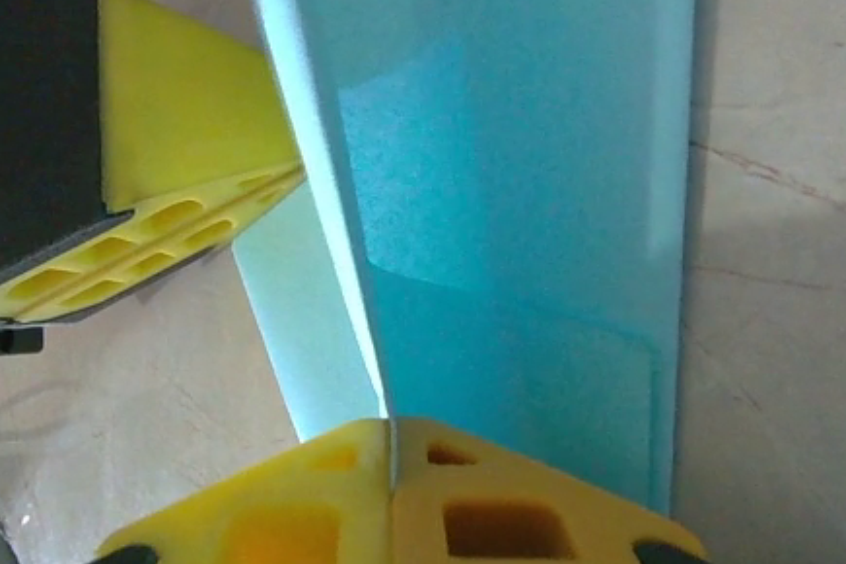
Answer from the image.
What is the two-direction offset between the gripper axis and the paper plane @ (526, 94)? In centimetres, please.

Adjust 1.6 cm to the right and 3.9 cm up.

Camera-to-paper plane @ (526, 94) range? In centimetres, please.

Around 9.5 cm.

